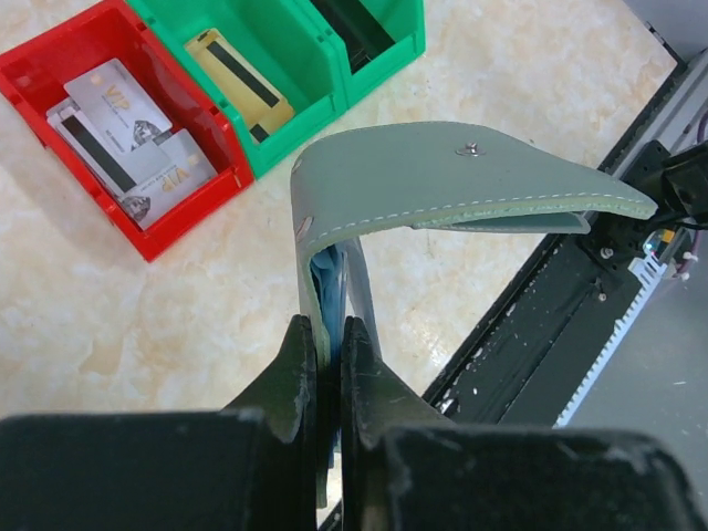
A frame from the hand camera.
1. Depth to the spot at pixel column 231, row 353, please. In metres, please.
0.429 m
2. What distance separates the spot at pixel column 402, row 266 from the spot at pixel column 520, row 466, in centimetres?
46.6 cm
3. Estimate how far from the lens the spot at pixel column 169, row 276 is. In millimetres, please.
424 mm
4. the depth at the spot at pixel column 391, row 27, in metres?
0.511 m
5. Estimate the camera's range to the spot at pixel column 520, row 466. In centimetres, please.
3.3 cm
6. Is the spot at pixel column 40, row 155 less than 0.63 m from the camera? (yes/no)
Yes
